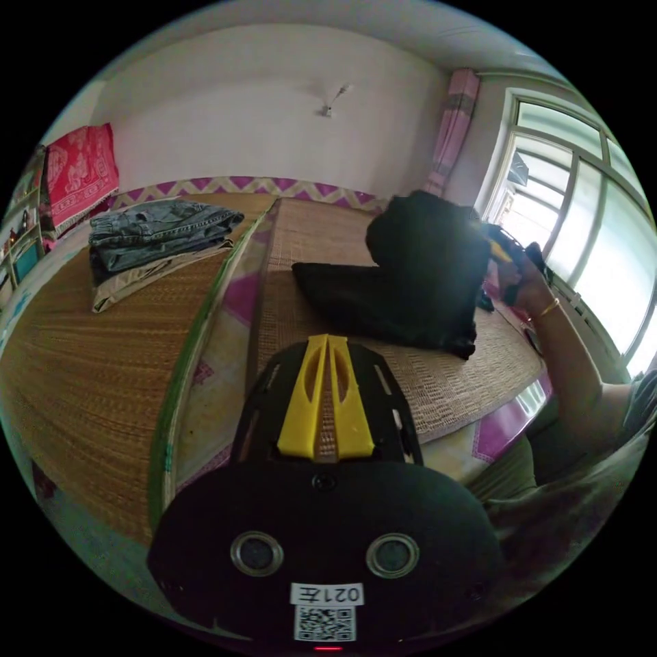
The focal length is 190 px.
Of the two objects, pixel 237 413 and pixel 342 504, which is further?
pixel 237 413

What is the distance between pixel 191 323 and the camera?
0.280 meters

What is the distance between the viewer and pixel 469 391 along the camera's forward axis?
12.78 inches

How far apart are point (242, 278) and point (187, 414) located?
335mm

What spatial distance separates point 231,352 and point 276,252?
395mm

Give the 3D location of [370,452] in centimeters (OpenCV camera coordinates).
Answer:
(1.3, 4.2, 6.0)

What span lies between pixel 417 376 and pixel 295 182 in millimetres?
2102

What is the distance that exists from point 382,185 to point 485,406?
2.294 meters

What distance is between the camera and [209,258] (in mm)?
439

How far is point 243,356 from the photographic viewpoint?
0.289 metres

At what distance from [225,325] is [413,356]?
1.183 ft

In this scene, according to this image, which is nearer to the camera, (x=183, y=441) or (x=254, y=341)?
(x=183, y=441)

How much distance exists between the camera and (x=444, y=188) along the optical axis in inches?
58.04

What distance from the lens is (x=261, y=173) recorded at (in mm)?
1444

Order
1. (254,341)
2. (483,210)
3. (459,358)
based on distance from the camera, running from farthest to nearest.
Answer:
1. (483,210)
2. (459,358)
3. (254,341)

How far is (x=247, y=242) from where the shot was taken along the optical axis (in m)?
0.583

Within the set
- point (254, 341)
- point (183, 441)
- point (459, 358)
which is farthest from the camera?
point (459, 358)

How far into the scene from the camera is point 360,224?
1.206 m

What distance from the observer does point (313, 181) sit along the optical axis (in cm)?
160.8

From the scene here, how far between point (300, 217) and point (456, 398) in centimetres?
112.6

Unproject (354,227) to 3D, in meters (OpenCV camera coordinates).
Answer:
(0.138, -0.652, 1.087)

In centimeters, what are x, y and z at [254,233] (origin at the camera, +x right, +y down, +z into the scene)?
(-30.8, -39.4, 67.2)

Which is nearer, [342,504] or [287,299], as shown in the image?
[342,504]
